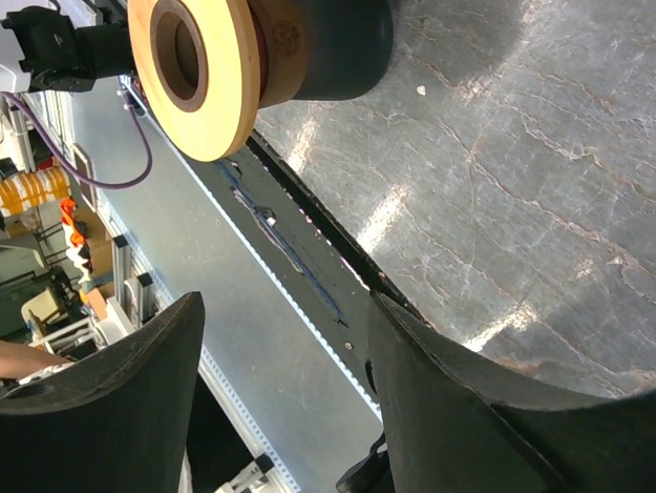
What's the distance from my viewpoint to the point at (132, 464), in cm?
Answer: approximately 7.8 cm
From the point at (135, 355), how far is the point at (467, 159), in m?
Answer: approximately 0.269 m
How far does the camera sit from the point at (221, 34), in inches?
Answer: approximately 8.4 in
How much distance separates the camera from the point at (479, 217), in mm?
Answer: approximately 321 mm
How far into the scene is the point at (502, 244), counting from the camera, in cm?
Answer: approximately 31.6 cm
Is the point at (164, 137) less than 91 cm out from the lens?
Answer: yep
